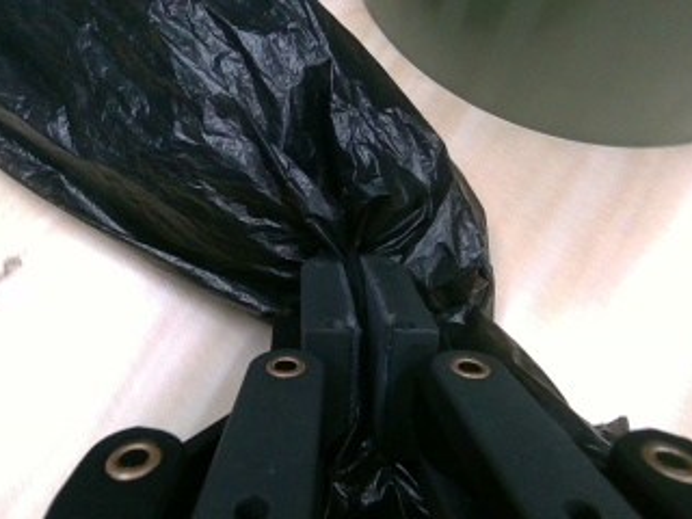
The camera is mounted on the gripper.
The distance from the camera to point x=286, y=228 is 0.09 metres.
The picture puts point x=550, y=225 at a depth of 0.14 metres.
Point x=286, y=228 and point x=251, y=189 are 0.01 metres apart.
The camera sees the bag at x=206, y=139 at a depth of 0.09 metres.
Relative to the camera, point x=251, y=189 sits at a depth of 0.09 metres.
The camera's distance to point x=690, y=407 comes out to 0.12 metres.
The bag at x=206, y=139 lies at a distance from point x=509, y=249 of about 0.08 metres.
The Euclidean distance from point x=639, y=370 to point x=550, y=225 measures 0.04 metres.
